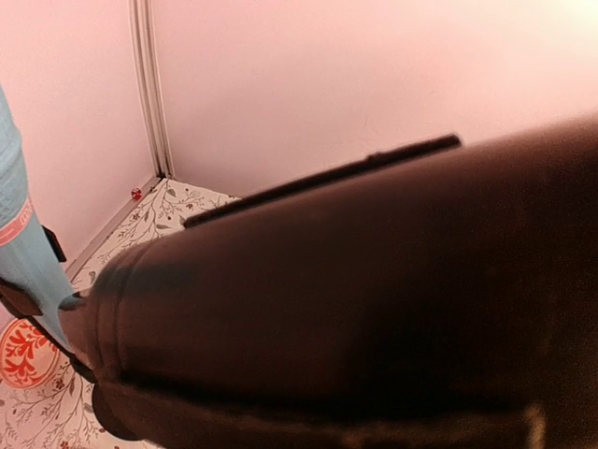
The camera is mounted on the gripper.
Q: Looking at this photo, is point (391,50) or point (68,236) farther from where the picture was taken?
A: point (68,236)
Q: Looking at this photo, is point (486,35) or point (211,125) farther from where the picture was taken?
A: point (211,125)
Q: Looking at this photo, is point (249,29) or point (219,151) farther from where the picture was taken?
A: point (219,151)
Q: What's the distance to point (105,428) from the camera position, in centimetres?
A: 29.2 cm
